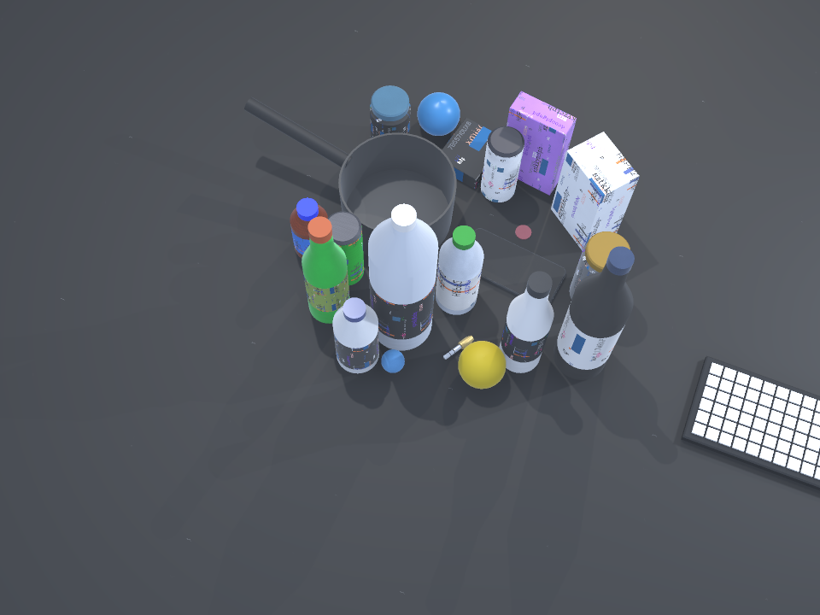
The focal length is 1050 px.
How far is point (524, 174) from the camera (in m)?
1.603
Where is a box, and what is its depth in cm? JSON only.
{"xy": [594, 189], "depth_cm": 143.9}
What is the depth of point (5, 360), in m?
1.484
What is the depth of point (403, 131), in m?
1.575
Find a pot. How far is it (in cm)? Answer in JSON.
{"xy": [382, 174], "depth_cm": 161.9}
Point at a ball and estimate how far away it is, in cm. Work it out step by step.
Pixel: (482, 365)
Opposite edges: (458, 364), (506, 364)
Apparent span = 506 − 458 = 48 px
Physical span ≈ 6.5 cm
Depth = focal length × physical span ÷ apparent span = 1050 × 6.5 ÷ 48 = 142.2 cm
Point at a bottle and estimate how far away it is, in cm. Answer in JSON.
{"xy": [459, 272], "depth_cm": 140.6}
